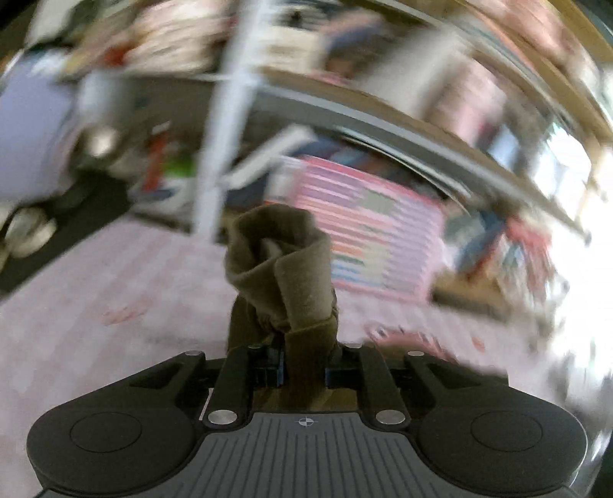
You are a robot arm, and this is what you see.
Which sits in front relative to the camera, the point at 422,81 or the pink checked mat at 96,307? the pink checked mat at 96,307
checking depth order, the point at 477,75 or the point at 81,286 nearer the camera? the point at 81,286
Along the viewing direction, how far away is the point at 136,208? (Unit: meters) about 0.514 meters
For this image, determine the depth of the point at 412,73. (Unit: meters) about 0.359 meters
